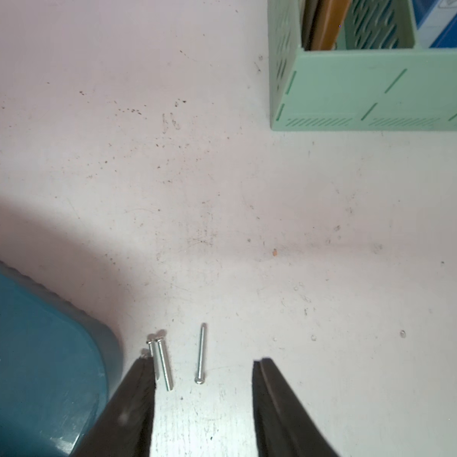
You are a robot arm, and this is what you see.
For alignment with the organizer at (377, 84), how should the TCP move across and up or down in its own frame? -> right 133 millimeters, then up 92 millimeters
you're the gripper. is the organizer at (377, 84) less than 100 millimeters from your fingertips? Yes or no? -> no
